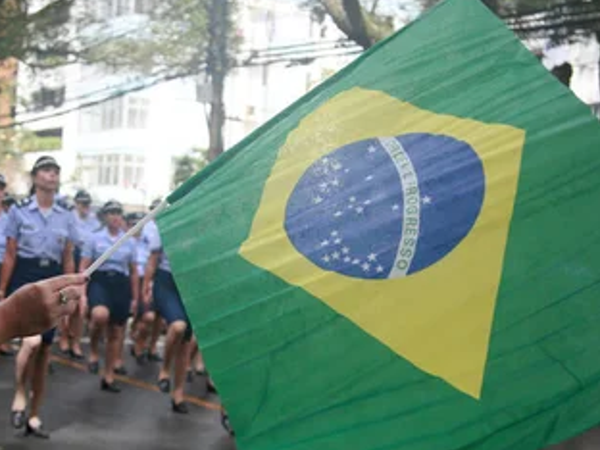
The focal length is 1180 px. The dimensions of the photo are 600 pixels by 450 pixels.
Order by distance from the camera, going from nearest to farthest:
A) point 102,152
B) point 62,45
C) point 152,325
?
1. point 152,325
2. point 62,45
3. point 102,152

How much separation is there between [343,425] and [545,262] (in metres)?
0.79

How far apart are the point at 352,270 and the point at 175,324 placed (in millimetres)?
8079

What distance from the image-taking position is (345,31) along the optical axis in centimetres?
1691

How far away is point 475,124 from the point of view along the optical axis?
3.73 m

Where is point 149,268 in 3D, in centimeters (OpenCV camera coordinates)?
(-162, 46, 1258)

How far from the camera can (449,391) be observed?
3.50 metres

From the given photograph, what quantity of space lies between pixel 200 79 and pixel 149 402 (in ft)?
124

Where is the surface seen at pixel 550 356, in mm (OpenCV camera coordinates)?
(745, 393, 3550)

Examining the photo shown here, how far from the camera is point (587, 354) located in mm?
3569

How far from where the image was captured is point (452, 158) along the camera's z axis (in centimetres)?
369

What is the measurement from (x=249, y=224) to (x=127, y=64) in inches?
1148

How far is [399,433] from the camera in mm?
3449

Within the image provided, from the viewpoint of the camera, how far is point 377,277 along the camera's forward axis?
3.55 metres

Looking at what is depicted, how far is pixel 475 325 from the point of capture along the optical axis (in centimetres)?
353

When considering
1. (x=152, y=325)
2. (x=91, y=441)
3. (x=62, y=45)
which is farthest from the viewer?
(x=62, y=45)

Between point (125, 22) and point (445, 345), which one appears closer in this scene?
point (445, 345)

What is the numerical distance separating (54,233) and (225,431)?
7.64ft

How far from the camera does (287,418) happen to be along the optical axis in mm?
3436

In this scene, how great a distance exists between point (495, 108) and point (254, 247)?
2.84 feet

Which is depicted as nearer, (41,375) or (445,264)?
(445,264)

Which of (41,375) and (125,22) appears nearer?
(41,375)

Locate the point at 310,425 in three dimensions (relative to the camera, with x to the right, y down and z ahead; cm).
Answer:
(3, 59, 343)
